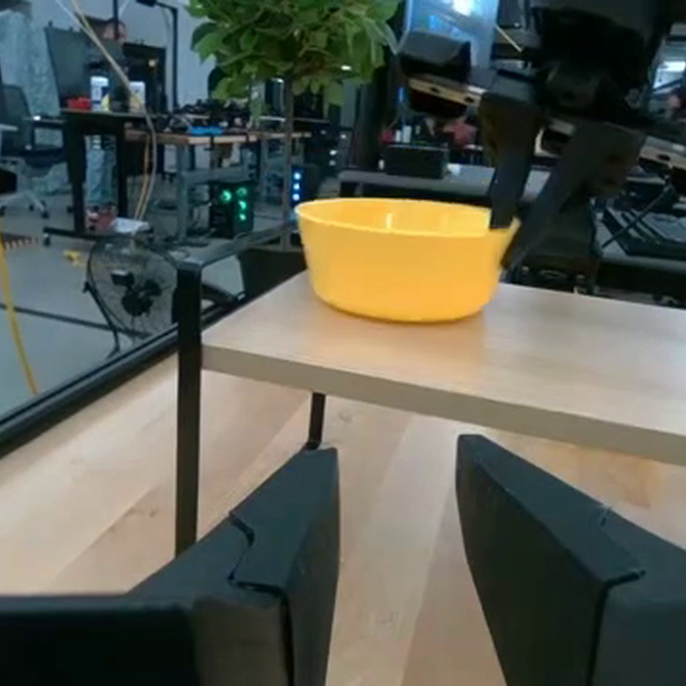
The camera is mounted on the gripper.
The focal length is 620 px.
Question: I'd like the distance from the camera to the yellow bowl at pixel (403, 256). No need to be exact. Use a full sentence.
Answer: The camera's distance to the yellow bowl at pixel (403, 256) comes out to 0.29 m.

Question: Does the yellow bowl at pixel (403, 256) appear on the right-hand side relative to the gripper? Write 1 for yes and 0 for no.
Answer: 1

